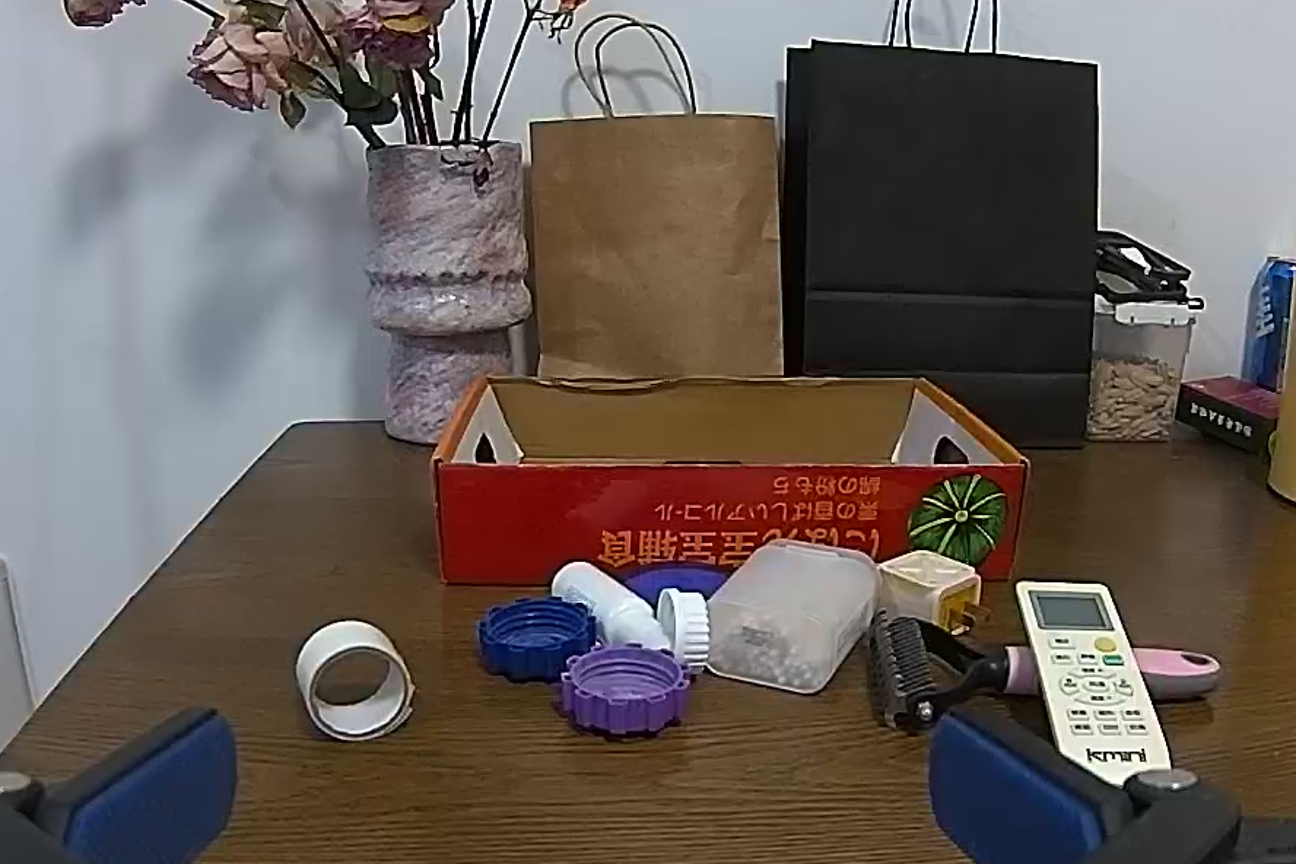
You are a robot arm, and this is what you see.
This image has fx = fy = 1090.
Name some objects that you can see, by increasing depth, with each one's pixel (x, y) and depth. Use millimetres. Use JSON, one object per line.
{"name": "white remote control", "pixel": [1104, 720], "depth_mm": 392}
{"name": "purple plastic lid", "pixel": [621, 691], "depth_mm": 441}
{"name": "white tape roll", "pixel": [380, 714], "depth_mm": 445}
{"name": "black hair brush", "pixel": [918, 670], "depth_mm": 448}
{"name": "clear plastic container", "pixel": [790, 615], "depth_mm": 478}
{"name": "blue plastic lid", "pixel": [524, 639], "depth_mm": 498}
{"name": "red cardboard box", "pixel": [531, 477], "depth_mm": 578}
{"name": "marble flower vase", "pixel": [447, 257], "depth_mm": 822}
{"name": "black paper bag", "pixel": [940, 224], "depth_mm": 829}
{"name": "clear plastic container", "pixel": [1140, 349], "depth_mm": 861}
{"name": "brown paper bag", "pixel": [654, 240], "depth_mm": 880}

